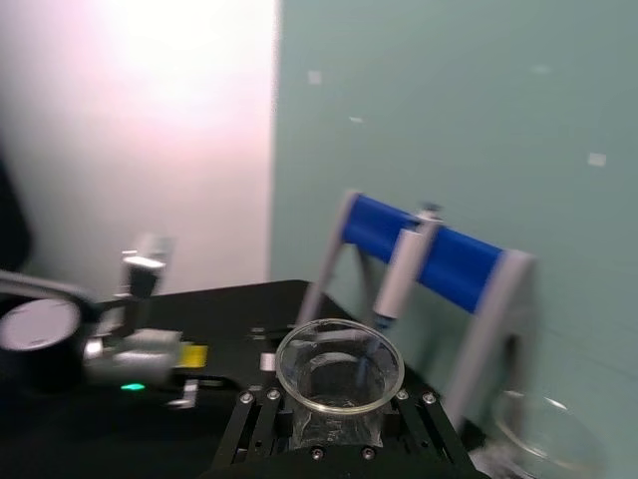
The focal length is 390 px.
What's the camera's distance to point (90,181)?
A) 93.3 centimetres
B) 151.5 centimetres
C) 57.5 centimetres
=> A
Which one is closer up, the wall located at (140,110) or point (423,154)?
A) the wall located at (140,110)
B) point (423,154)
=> B
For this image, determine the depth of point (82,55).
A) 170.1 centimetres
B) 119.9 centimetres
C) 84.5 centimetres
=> C
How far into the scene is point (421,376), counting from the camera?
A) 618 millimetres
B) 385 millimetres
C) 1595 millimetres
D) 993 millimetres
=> A
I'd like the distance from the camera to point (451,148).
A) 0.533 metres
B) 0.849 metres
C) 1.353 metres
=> A
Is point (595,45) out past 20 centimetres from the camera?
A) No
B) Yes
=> B
